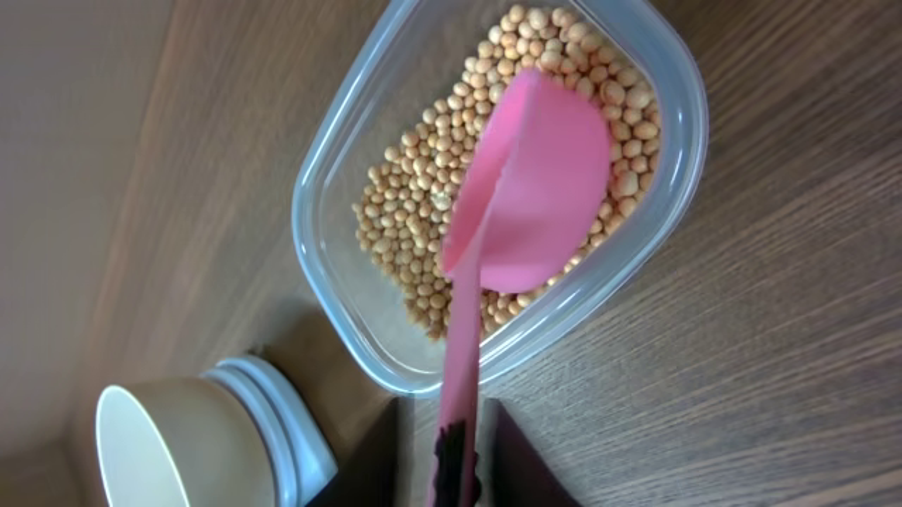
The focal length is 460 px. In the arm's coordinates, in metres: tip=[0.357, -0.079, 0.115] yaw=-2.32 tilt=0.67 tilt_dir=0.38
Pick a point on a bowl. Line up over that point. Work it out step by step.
Bowl: pixel (427, 34)
Where the gripper would land: (554, 342)
Offset right in the image ≈ -0.055 m
Offset up in the image ≈ 0.100 m
Image right, in the arm's axes = (cos(yaw), sin(yaw)) = (cos(-2.32), sin(-2.32)) = (-0.681, -0.732)
Image up, in the arm's axes = (-sin(yaw), cos(yaw)) = (0.732, -0.681)
Move = offset right * image right + offset up * image up = -0.055 * (-0.681, -0.732) + 0.100 * (0.732, -0.681) = (0.111, -0.028) m
New position = tip + move = (0.357, -0.079) + (0.111, -0.028) = (0.468, -0.107) m
Length of the move = sqrt(0.111^2 + (-0.028)^2) = 0.114 m
Already lined up (within 0.02 m)? 0.114 >= 0.02, so no
